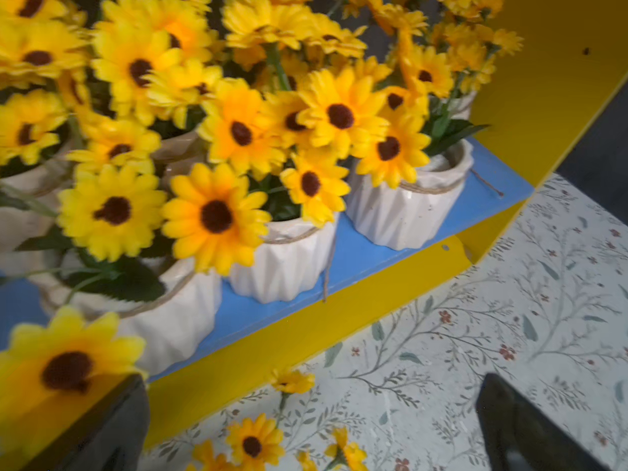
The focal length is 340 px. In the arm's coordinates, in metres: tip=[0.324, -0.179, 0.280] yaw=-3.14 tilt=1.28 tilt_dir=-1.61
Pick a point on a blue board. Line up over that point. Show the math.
Blue board: pixel (8, 305)
Going straight down, the gripper lands: below the image
Gap right in the image ≈ -0.183 m
Gap up in the image ≈ 0.079 m
Image right, in the arm's axes = (cos(yaw), sin(yaw)) = (cos(-3.14), sin(-3.14)) = (-1.000, -0.002)
Image up, in the arm's axes = (-sin(yaw), cos(yaw)) = (0.002, -1.000)
Move = gap right × image right + gap up × image up = -0.183 × (-1.000, -0.002) + 0.079 × (0.002, -1.000) = (0.183, -0.079) m
Target = tip + move = (0.324, -0.179) + (0.183, -0.079) = (0.507, -0.258) m
Length of the move = √(0.183² + (-0.079)²) = 0.199 m
Lined up before moving (within 0.02 m)? 0.199 ≥ 0.02, so no
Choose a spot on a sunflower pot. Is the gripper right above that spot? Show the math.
Sunflower pot: pixel (399, 217)
Going straight down, the gripper lands: below the image
Gap right in the image ≈ 0.078 m
Gap up in the image ≈ 0.144 m
Image right, in the arm's axes = (cos(yaw), sin(yaw)) = (cos(-3.14), sin(-3.14)) = (-1.000, -0.002)
Image up, in the arm's axes = (-sin(yaw), cos(yaw)) = (0.002, -1.000)
Move = gap right × image right + gap up × image up = 0.078 × (-1.000, -0.002) + 0.144 × (0.002, -1.000) = (-0.078, -0.144) m
Target = tip + move = (0.324, -0.179) + (-0.078, -0.144) = (0.246, -0.323) m
Length of the move = √((-0.078)² + (-0.144)²) = 0.164 m
Lined up (within 0.02 m)? 0.164 ≥ 0.02, so no
